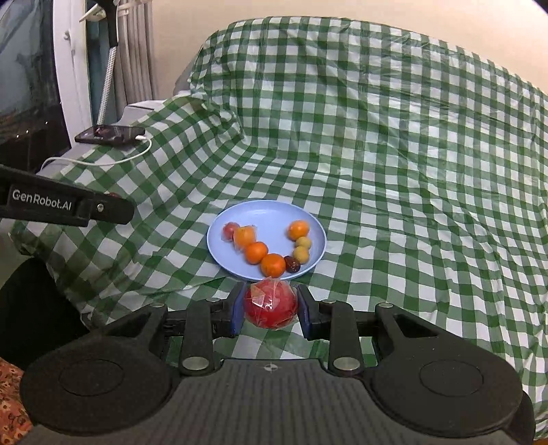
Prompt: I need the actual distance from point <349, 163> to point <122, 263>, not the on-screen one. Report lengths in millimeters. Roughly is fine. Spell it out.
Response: five hundred eighty-three millimetres

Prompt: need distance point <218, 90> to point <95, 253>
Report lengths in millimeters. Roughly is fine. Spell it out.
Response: six hundred nineteen millimetres

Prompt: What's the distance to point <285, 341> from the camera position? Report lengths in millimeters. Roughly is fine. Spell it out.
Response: three hundred three millimetres

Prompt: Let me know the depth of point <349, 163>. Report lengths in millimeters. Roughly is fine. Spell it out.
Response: six hundred fifty-three millimetres

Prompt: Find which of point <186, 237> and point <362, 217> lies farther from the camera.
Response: point <362, 217>

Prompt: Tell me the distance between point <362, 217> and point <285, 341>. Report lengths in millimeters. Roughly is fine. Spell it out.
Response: three hundred eighteen millimetres

